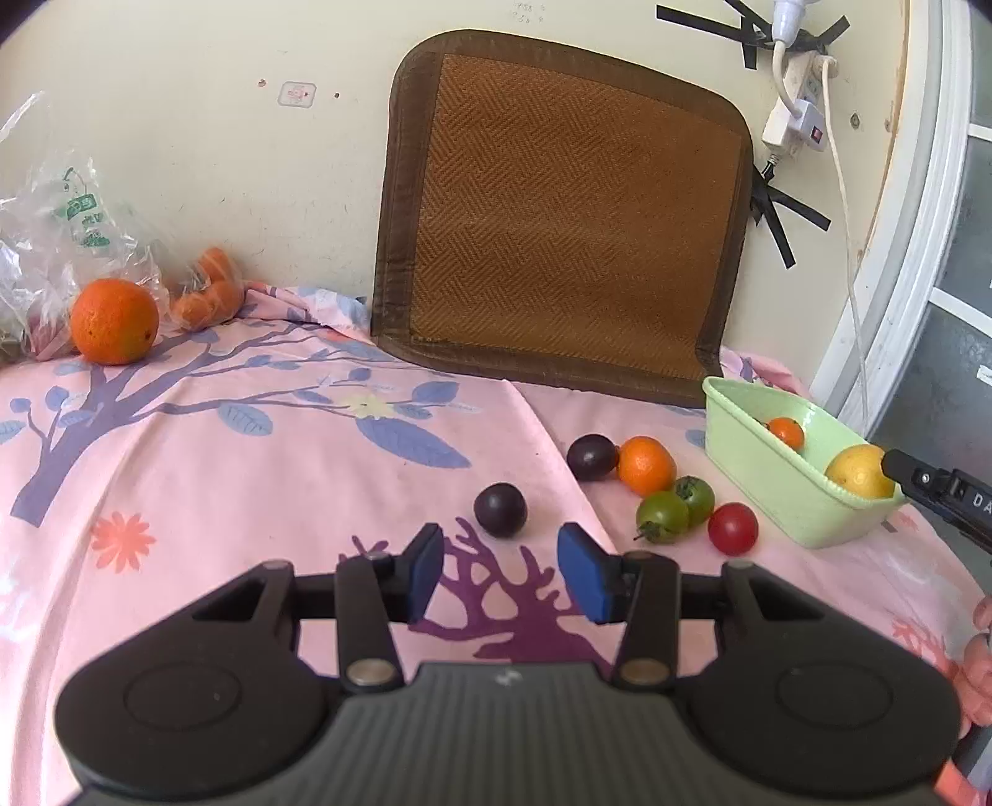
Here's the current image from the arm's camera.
Estimate the real-world distance between the mandarin near (646, 465) and the green basket near (788, 490). (in inches) A rough figure will do. 4 inches.
The dark plum: how wide? (in inches) A rough figure will do. 1 inch.
For this image, determine the depth of the brown woven mat. (in inches) A rough figure will do. 16 inches.
Tell me how far into the scene the red tomato sits, measured from the camera. (in inches) A rough figure will do. 9 inches.
